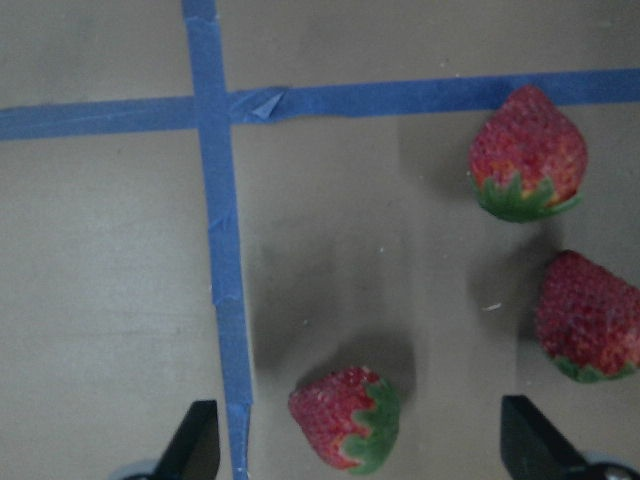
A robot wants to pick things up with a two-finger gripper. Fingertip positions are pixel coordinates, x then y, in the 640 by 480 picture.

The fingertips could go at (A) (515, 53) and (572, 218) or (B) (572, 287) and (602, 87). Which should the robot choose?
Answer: A

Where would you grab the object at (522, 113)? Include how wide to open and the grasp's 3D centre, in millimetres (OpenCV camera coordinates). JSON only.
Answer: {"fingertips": [[490, 249], [527, 42]], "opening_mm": 62, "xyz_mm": [56, -27, 140]}

